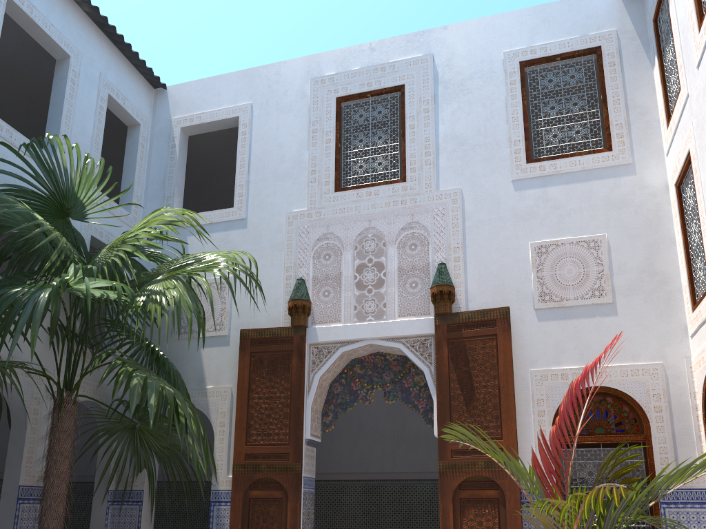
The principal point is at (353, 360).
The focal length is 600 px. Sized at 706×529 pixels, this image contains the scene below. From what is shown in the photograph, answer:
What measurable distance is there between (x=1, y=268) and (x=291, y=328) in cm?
542

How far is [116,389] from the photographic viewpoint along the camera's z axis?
360 cm

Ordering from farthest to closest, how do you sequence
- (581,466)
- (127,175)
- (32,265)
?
(581,466)
(127,175)
(32,265)

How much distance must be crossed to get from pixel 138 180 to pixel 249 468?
3093 millimetres

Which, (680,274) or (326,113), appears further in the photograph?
(326,113)

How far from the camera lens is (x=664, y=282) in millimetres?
4359

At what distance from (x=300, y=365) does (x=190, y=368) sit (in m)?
1.08

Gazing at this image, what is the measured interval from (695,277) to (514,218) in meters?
1.38

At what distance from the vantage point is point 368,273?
5.05 meters

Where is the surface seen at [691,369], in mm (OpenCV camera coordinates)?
(2332, 67, 4164)

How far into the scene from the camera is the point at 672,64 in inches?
179

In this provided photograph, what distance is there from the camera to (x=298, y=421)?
15.9ft

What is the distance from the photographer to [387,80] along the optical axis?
5.45 metres

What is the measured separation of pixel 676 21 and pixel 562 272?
1774mm

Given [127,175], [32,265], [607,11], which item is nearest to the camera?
[32,265]

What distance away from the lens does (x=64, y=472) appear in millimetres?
4057

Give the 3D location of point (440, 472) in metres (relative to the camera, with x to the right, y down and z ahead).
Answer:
(0.64, 0.82, 4.42)

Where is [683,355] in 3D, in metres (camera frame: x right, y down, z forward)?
(2.30, -0.03, 4.20)

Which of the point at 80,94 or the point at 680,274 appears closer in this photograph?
the point at 680,274

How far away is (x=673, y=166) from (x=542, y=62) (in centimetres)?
149

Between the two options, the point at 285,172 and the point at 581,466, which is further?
the point at 581,466

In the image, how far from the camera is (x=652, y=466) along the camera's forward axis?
4096 mm

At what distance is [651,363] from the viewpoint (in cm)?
425
